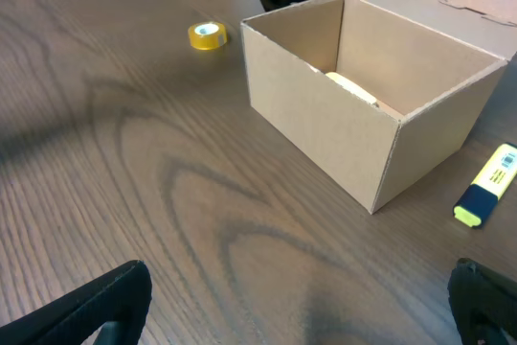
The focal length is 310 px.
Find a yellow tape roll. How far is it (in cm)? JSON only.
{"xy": [206, 33], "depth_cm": 45.1}
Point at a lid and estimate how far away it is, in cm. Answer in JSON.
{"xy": [512, 28], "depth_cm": 31.1}
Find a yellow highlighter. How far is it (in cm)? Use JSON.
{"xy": [474, 207], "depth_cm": 25.3}
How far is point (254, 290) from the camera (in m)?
0.221
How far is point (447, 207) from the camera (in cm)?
27.1
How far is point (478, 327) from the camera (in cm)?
8.0
